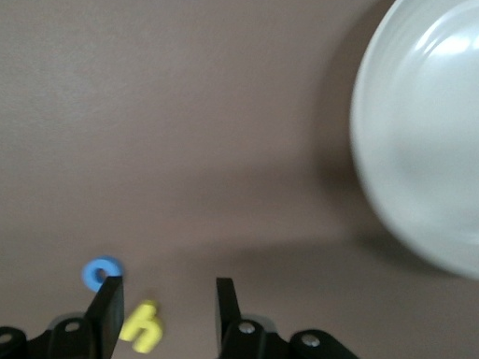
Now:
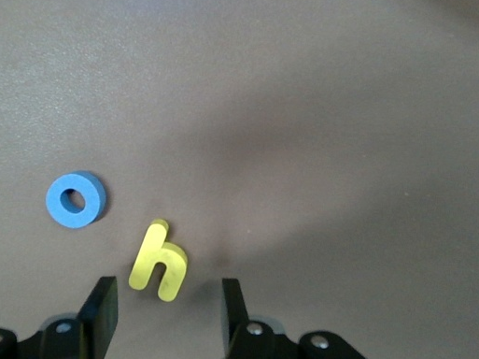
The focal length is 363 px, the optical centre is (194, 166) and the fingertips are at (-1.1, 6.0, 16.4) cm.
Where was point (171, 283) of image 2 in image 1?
[150, 343]
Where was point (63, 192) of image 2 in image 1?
[94, 269]
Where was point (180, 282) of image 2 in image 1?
[156, 344]
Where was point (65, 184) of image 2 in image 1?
[98, 265]
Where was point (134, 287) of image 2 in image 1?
[124, 339]
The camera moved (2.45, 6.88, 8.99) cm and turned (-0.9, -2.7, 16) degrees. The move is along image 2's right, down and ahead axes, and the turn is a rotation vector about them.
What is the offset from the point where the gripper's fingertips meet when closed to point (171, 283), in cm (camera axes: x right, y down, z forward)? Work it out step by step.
Match in image 1: (150, 343)
Lens distortion: small
Corrected for the turn = (150, 343) rotated by (0.9, 2.7, -16) degrees = (216, 339)
Parallax in y = 339 − 283 = 56 px
Pixels from centre = 339 − 166 = 173 px
Depth = (focal length × move down − pixels from centre × move ahead) / parallax = (363 × 6.88 − 173 × 8.99) / 56 = (2497.44 − 1555.27) / 56 = 942.17 / 56 = 16.8 cm
Right of the camera = (x − centre x) × depth / focal length = (171 − 194) × 16.8 / 363 = -1.1 cm
Down from the camera = (y − centre y) × depth / focal length = (283 − 166) × 16.8 / 363 = 5.4 cm
From the fingertips = (right, down, depth) − fingertips = (-1.1, 5.4, 16.8) − (-1.1, 6.0, 16.4) = (0.0, -0.6, 0.4) cm
Is that point where the fingertips would close? yes
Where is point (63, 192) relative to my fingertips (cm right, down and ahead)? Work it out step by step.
Match in image 1: (94, 269)
Lens distortion: small
Corrected for the turn = (94, 269) rotated by (0.9, 2.7, -16) degrees = (143, 283)
Parallax in y = 283 − 192 = 91 px
Pixels from centre = 283 − 166 = 117 px
Depth = (focal length × move down − pixels from centre × move ahead) / parallax = (363 × 6.88 − 117 × 8.99) / 91 = (2497.44 − 1051.83) / 91 = 1445.61 / 91 = 15.9 cm
Right of the camera = (x − centre x) × depth / focal length = (63 − 194) × 15.9 / 363 = -5.7 cm
Down from the camera = (y − centre y) × depth / focal length = (192 − 166) × 15.9 / 363 = 1.1 cm
From the fingertips = (right, down, depth) − fingertips = (-5.7, 1.1, 15.9) − (-1.1, 6.0, 16.4) = (-4.6, -4.9, -0.5) cm
Is that point where the fingertips would close? no
